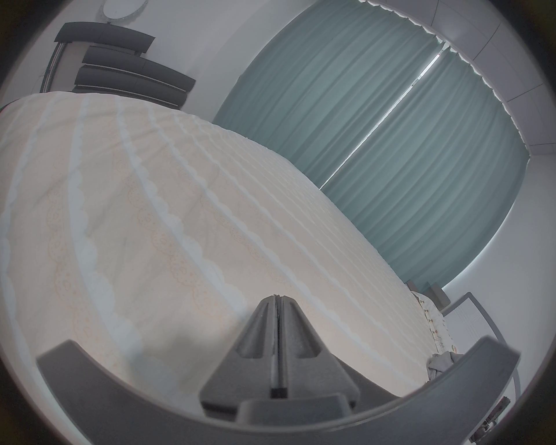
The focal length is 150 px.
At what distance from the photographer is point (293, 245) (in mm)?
235

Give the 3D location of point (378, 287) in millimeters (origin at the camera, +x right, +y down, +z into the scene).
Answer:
(315, 203, 391)

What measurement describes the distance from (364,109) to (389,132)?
0.976 feet

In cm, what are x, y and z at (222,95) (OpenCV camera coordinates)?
(-69.7, -159.8, 147.0)

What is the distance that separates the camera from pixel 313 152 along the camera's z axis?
4.264ft

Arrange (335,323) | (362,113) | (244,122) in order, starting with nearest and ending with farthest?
(335,323) → (362,113) → (244,122)

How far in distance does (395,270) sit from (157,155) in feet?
5.817

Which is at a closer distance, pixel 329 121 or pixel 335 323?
pixel 335 323

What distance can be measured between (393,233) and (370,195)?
419 mm

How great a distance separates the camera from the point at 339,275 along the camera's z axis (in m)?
0.268

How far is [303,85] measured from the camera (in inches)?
45.68

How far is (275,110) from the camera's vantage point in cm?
133.8

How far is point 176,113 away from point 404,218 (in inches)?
64.34

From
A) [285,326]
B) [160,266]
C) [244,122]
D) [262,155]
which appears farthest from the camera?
[244,122]

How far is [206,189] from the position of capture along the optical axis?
0.191 meters

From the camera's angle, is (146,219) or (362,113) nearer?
(146,219)

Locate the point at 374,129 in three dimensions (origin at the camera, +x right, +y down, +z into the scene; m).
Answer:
(0.836, -0.801, 1.031)

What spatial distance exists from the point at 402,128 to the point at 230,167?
150.1 cm

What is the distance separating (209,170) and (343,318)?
1.010ft

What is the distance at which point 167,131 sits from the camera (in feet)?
0.731

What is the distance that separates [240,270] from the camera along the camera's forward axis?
0.137 metres

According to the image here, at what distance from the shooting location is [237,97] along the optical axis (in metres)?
1.462

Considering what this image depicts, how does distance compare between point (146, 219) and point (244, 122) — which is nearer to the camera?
point (146, 219)
